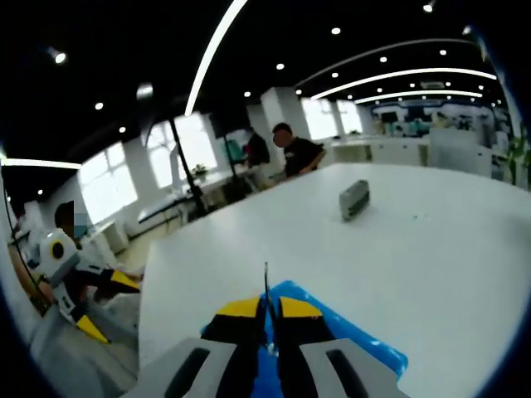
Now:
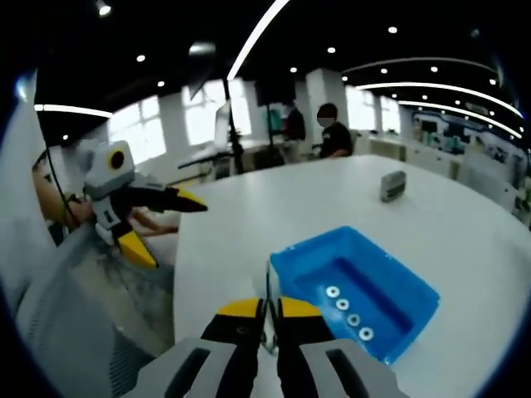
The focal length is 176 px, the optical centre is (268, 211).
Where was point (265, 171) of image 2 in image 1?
[227, 208]
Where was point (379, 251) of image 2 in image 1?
[328, 307]
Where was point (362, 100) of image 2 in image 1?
[319, 109]
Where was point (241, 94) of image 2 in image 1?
[200, 128]
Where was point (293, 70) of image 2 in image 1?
[247, 94]
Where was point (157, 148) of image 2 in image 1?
[128, 195]
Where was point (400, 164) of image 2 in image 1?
[364, 167]
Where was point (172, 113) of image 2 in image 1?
[138, 157]
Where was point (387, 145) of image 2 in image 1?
[352, 147]
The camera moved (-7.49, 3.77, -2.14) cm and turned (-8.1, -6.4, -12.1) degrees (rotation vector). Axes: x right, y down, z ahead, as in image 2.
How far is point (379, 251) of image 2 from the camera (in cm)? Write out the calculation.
Match in image 1: (328, 307)
Lens distortion: too large to triangulate
Depth: about 17.4 cm
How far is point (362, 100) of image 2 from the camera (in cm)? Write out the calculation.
Match in image 1: (319, 109)
Lens distortion: too large to triangulate
Depth: about 409.6 cm
